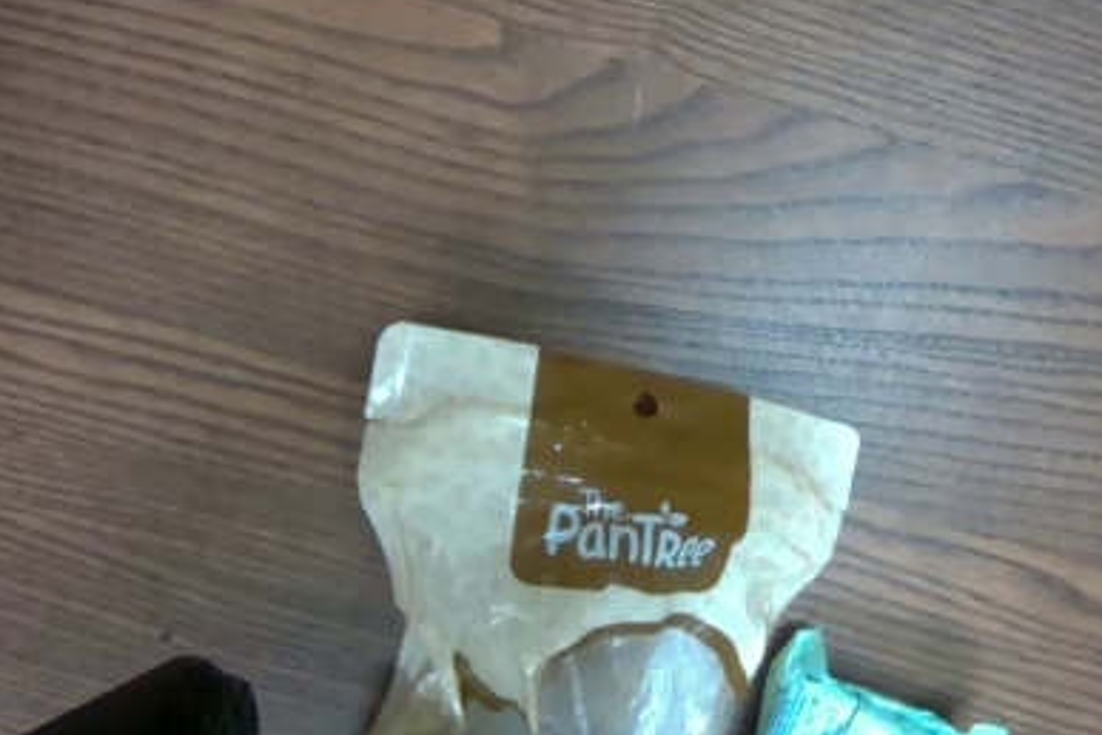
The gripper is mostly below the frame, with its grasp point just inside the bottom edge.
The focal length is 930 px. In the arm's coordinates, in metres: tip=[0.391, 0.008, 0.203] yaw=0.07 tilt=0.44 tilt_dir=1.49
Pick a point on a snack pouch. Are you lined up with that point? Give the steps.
Snack pouch: at (605, 499)
Going straight down, the gripper lands at: (634, 499)
Gap right in the image ≈ -0.008 m
Gap up in the image ≈ 0.001 m
Image right, in the arm's axes = (cos(yaw), sin(yaw)) = (cos(0.07), sin(0.07)) = (0.998, 0.070)
Image up, in the arm's axes = (-sin(yaw), cos(yaw)) = (-0.070, 0.998)
Move = gap right · image right + gap up · image up = -0.008 · (0.998, 0.070) + 0.001 · (-0.070, 0.998) = (-0.008, 0.000) m
Target = tip + move = (0.391, 0.008) + (-0.008, 0.000) = (0.383, 0.008) m
Length of the move = √((-0.008)² + 0.000²) = 0.008 m
Lined up (within 0.02 m)? 0.008 < 0.02, so yes
